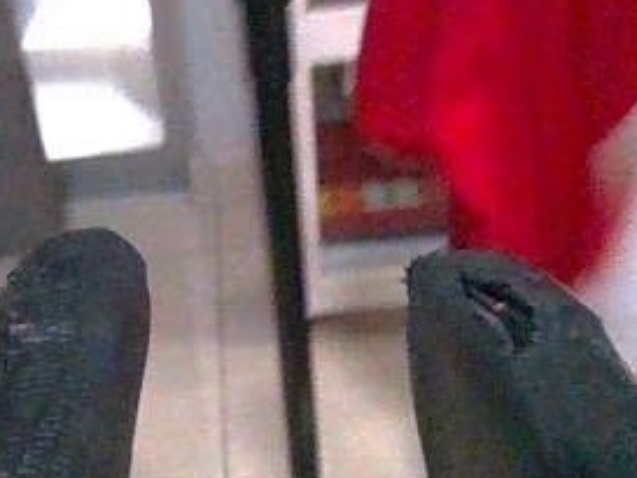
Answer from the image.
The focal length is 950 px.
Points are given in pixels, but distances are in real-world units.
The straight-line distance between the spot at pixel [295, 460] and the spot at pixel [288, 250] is 25.6 centimeters.
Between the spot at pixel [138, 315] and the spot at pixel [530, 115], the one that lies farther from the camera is the spot at pixel [530, 115].
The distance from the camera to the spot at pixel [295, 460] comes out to 81.5 centimeters.
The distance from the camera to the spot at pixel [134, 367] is 7.8 centimeters.
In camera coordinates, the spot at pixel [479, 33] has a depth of 57.0 centimeters.
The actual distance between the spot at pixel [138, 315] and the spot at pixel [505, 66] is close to 51.6 centimeters.
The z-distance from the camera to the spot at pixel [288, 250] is 63.6 centimeters.
